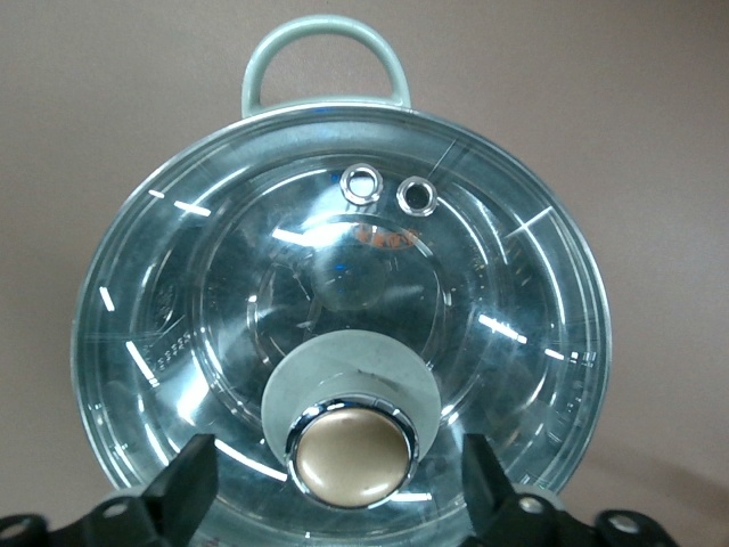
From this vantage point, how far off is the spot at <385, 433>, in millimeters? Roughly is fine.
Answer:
142 millimeters.
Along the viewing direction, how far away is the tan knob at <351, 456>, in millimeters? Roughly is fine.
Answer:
143 millimeters.
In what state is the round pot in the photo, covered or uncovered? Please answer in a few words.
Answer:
Covered with a lid
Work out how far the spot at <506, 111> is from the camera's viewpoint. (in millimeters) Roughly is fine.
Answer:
308 millimeters.
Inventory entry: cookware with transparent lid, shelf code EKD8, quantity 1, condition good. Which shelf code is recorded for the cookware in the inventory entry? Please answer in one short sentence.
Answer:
The recorded shelf code is EKD8.
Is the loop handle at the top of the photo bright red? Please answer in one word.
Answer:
No
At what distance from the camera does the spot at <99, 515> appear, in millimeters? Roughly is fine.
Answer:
103 millimeters.
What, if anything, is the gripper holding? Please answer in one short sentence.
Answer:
The gripper is not holding anything.
